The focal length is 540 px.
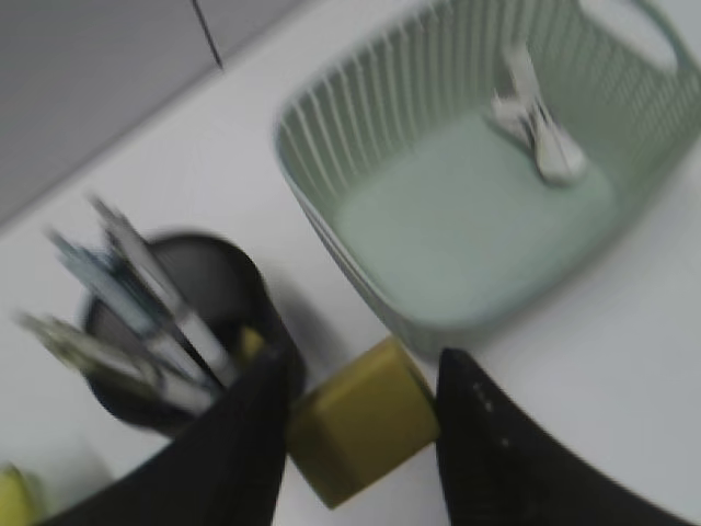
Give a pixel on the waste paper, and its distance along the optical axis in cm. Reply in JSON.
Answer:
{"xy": [537, 125], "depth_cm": 32.8}

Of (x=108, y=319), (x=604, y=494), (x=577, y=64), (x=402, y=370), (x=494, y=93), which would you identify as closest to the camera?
(x=604, y=494)

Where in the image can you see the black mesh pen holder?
(203, 275)

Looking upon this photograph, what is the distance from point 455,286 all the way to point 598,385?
0.088 metres

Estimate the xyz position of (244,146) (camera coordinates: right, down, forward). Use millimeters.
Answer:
(-71, -65, 360)

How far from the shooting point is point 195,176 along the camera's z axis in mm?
352

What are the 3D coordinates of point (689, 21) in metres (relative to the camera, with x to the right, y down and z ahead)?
(0.224, -0.147, 0.359)

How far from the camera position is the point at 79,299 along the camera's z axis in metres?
0.325

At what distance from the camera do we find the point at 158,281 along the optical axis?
0.733 feet

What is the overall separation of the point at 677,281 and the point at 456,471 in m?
0.253

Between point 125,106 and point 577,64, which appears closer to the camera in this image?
point 577,64

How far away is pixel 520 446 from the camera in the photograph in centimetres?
7.9

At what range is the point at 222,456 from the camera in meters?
0.077

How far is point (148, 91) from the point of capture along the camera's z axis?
1.257ft

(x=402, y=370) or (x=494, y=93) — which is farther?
(x=494, y=93)

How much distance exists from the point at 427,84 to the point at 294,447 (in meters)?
0.283

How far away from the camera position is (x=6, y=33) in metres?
0.322

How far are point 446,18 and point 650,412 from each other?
0.806ft

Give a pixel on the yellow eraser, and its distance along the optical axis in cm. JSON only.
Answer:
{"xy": [362, 429], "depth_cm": 10.8}

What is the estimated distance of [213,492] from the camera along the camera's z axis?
6.7 centimetres
